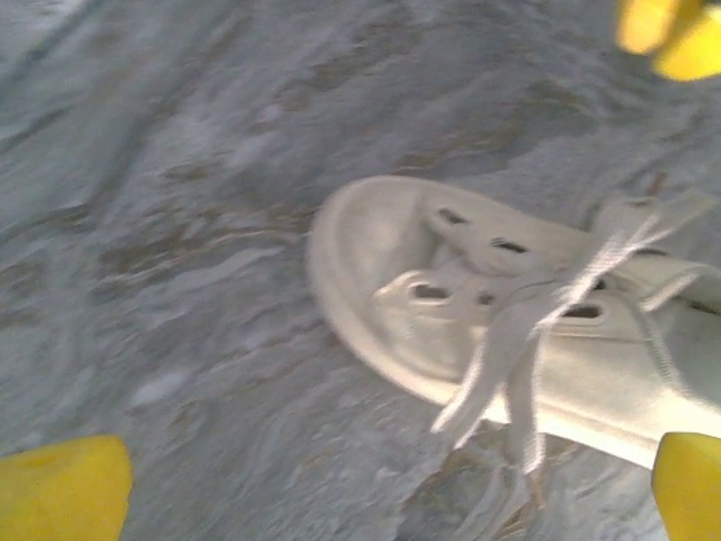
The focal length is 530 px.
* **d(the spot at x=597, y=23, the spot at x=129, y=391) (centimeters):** 37.5
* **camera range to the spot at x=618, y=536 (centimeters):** 22.9
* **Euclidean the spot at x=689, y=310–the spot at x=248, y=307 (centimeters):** 21.7
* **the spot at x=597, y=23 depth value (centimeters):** 34.8
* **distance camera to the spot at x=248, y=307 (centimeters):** 30.0
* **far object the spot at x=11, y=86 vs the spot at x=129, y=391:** spot at x=11, y=86
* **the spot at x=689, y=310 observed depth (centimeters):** 19.8
